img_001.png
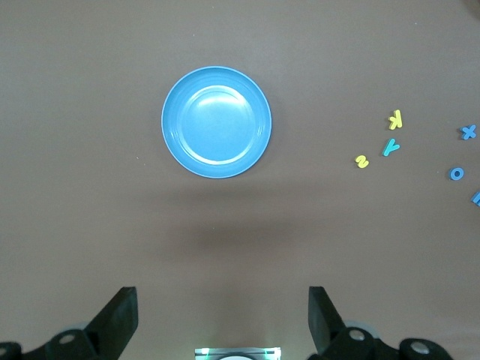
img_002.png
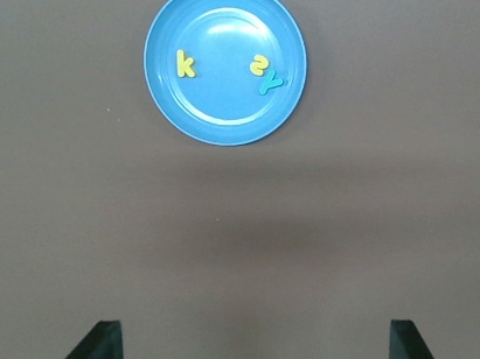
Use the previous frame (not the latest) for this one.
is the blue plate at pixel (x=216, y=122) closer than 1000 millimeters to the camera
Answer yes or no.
yes
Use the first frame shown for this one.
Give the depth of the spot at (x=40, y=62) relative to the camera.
Somewhere near 520 millimeters.
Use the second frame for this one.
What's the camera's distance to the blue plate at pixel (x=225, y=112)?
It's 580 millimeters away.
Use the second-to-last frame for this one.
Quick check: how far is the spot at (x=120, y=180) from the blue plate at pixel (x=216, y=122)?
Around 219 millimeters, point to point.
